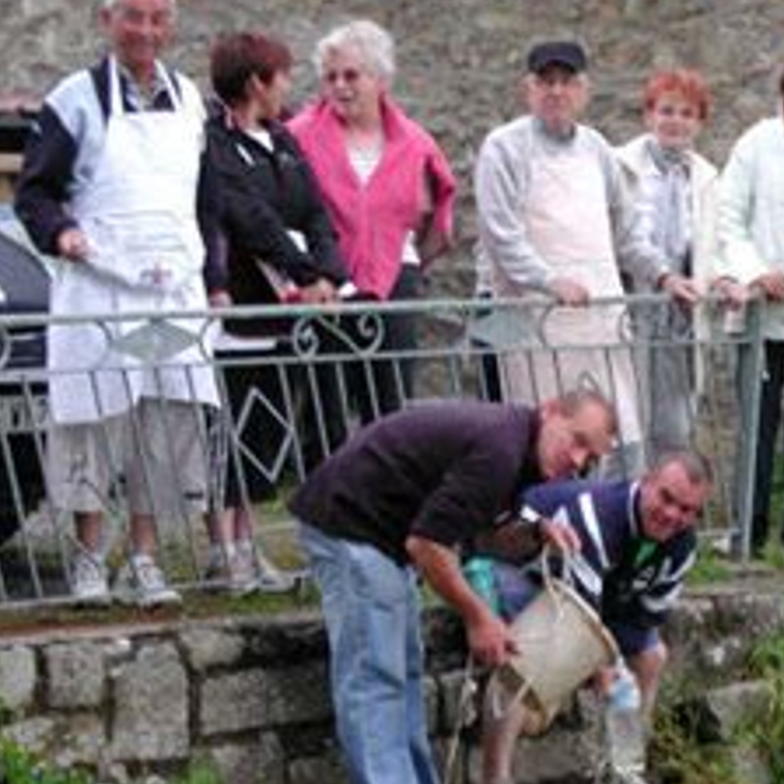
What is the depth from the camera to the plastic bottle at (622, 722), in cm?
873.4
